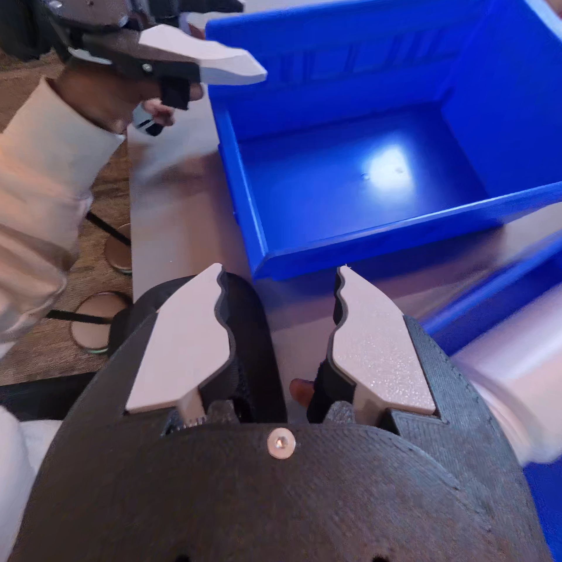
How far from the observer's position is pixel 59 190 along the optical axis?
22.7 centimetres

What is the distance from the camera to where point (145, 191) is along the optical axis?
265 mm

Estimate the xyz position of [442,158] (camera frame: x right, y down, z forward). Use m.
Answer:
(0.191, -0.145, 0.280)

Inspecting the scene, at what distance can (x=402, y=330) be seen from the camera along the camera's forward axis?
8.4 cm

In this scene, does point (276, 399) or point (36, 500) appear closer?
point (36, 500)

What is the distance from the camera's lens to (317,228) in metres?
0.254

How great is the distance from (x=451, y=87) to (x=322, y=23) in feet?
0.594

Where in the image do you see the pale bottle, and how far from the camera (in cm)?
(498, 364), 15.7 cm

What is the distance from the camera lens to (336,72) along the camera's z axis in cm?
24.7

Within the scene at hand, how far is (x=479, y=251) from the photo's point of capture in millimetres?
249

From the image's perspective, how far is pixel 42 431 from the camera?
9.07 inches

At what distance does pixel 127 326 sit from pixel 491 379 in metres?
0.278

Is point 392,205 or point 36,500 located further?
point 392,205

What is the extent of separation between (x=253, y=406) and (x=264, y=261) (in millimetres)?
122

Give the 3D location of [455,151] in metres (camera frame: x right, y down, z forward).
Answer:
(0.208, -0.156, 0.282)

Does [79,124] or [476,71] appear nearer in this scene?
[79,124]

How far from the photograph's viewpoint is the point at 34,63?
1.318 metres

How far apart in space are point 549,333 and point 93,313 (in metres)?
1.184
